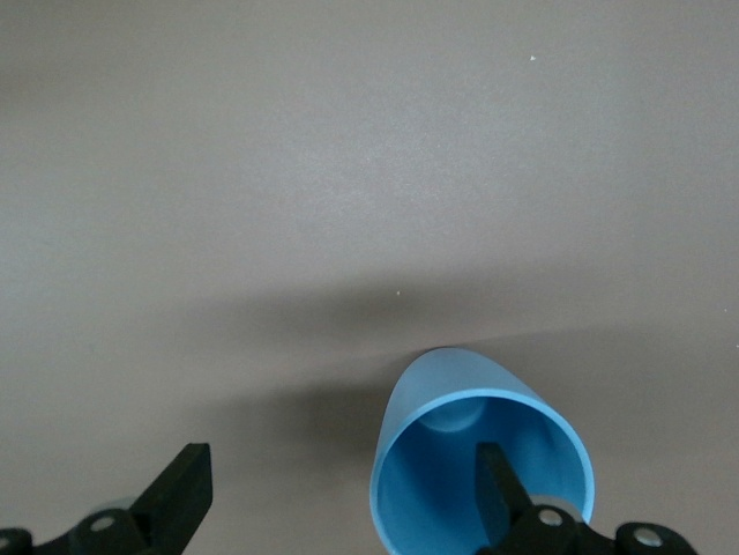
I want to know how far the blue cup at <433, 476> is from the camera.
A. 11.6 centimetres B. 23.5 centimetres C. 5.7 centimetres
B. 23.5 centimetres
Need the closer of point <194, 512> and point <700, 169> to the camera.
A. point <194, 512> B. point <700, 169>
A. point <194, 512>
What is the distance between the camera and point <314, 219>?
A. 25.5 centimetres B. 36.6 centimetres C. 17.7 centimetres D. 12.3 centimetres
A. 25.5 centimetres
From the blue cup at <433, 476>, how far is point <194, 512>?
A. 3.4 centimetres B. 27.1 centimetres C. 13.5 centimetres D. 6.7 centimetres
C. 13.5 centimetres
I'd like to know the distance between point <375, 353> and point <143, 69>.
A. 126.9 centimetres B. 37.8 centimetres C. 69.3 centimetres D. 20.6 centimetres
D. 20.6 centimetres
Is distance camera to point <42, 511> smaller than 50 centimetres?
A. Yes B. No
A. Yes
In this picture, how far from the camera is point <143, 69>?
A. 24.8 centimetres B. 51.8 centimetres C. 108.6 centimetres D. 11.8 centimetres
A. 24.8 centimetres
